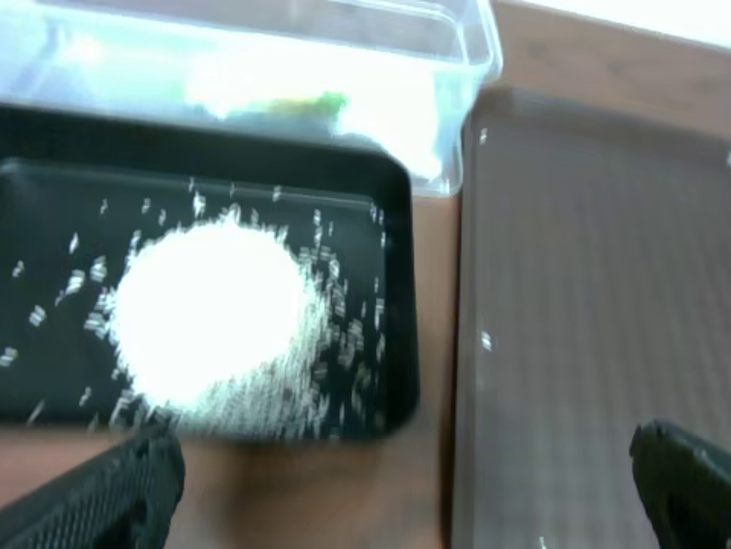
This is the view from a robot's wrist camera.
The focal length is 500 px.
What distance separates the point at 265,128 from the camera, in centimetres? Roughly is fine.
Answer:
35
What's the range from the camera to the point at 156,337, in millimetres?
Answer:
275
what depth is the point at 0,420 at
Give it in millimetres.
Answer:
245
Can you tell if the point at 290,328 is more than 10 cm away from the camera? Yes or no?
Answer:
Yes.
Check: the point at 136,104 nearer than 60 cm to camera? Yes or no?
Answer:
Yes.
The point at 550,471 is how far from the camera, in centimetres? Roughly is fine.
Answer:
26
